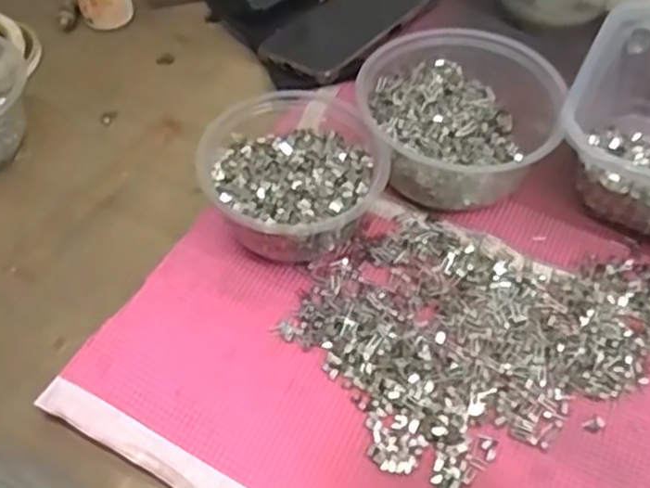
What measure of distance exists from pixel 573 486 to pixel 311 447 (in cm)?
14.0

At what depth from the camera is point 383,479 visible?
0.391 m

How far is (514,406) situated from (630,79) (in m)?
0.281

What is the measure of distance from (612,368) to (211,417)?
23.2 centimetres

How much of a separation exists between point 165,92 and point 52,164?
0.109m

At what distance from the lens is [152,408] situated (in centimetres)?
41.1

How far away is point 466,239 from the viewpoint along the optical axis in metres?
0.484

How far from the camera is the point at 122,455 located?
0.397 metres

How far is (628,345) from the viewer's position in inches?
17.29

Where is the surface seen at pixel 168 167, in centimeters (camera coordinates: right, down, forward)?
(-11.4, -5.6, 53.2)

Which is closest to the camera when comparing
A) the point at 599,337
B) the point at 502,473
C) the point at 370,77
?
the point at 502,473

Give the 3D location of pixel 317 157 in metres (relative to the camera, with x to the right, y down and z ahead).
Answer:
(-0.005, -0.055, 0.465)

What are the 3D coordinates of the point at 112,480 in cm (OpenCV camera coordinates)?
(-11.5, 12.8, 39.7)

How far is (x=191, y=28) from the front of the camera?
2.081ft

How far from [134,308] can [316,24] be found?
1.563ft

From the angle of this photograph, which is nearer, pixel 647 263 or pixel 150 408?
pixel 150 408

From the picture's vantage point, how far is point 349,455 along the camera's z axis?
398 mm

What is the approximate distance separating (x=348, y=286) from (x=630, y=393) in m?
0.174

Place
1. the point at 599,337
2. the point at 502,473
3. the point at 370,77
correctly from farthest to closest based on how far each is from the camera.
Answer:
the point at 370,77
the point at 599,337
the point at 502,473

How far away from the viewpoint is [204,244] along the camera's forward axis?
48.1 centimetres

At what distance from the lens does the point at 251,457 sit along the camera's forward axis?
399 mm

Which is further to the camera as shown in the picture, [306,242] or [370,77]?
[370,77]
